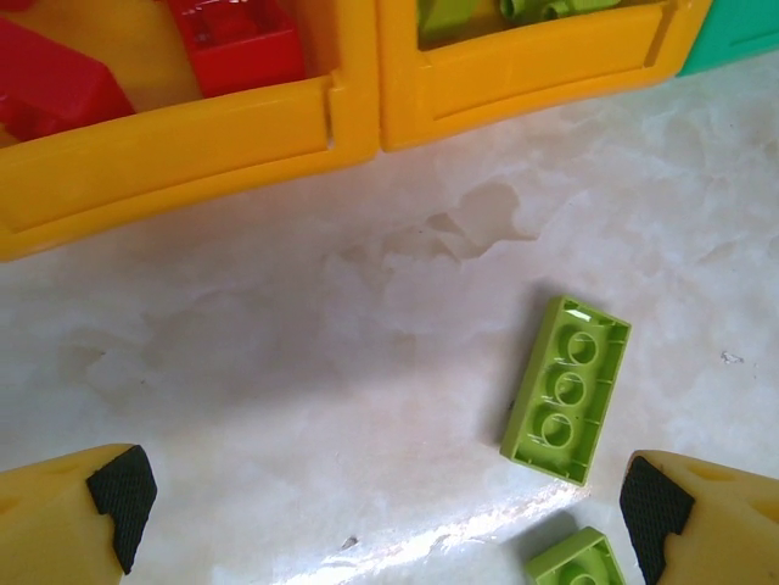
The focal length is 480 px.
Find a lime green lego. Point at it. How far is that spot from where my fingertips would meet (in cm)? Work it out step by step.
Where the fingertips would meet: at (385, 471), depth ≈ 9.4 cm
Lime green lego: at (558, 413), depth ≈ 17.4 cm
Forward = object depth − fingertip depth = 17.4 − 9.4 = 8.0 cm
Right of the fingertips ≈ 6.4 cm
Down from the fingertips ≈ 0.8 cm
Total distance = √(forward² + right² + down²) = √(8.0² + 6.4² + 0.8²) = 10.3 cm
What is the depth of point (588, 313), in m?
0.18
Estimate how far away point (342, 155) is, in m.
0.15
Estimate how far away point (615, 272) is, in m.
0.20
